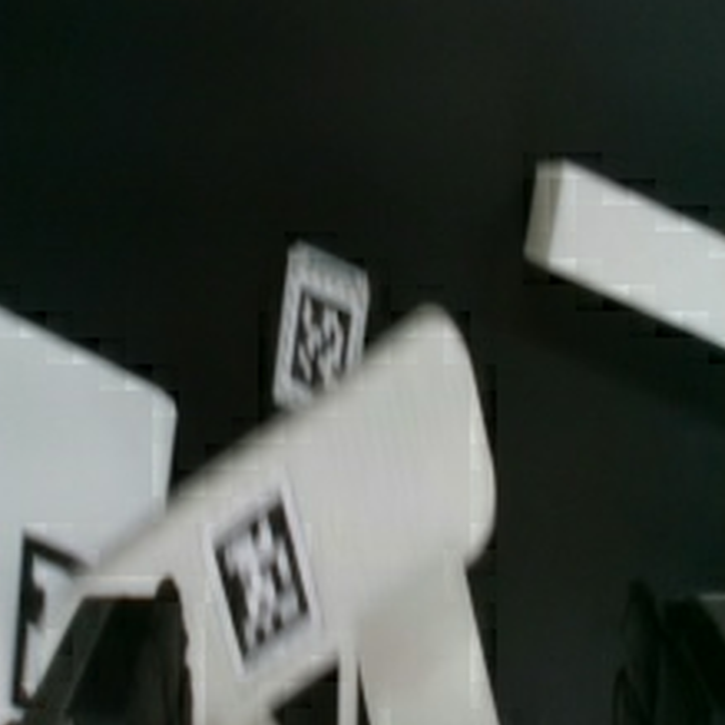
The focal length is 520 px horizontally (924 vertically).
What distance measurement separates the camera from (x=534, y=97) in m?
0.215

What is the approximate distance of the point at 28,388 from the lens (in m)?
0.228

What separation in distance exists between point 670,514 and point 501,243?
10.4 centimetres

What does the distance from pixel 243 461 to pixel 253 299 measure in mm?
92

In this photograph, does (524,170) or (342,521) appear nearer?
(342,521)

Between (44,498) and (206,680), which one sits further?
(44,498)

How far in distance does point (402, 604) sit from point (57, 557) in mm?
175

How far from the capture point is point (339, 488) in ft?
0.452

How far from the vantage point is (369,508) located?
5.44 inches

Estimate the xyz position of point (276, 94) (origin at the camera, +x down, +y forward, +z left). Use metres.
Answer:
(-0.062, 0.215, 0.035)

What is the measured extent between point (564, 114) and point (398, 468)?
0.429 ft

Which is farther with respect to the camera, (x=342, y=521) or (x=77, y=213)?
(x=77, y=213)

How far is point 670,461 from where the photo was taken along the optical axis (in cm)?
23.1

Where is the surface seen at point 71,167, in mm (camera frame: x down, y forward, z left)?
(-46, 219, 121)

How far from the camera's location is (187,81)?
0.705ft

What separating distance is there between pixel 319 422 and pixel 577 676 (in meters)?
0.169

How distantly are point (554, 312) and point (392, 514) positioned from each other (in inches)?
4.70

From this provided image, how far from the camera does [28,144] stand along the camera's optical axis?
218 millimetres

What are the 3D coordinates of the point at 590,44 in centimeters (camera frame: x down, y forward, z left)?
(-7.3, 21.3, -9.3)

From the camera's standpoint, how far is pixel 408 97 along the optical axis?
21.5 cm

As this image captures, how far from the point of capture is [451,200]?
0.721 feet
